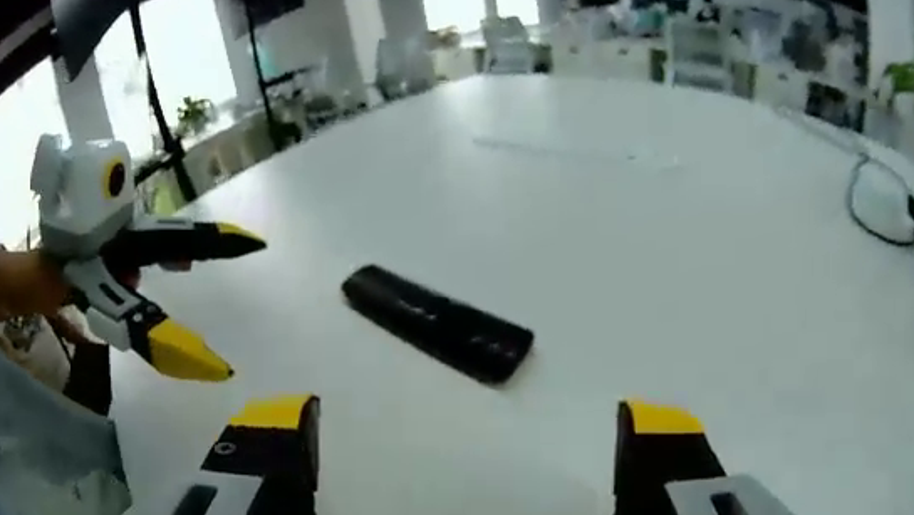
Not the length, the width: how wide is the black remote @ 472,341? No need to be exact.
From the image, the width of the black remote @ 472,341 is estimated at 0.04 m.
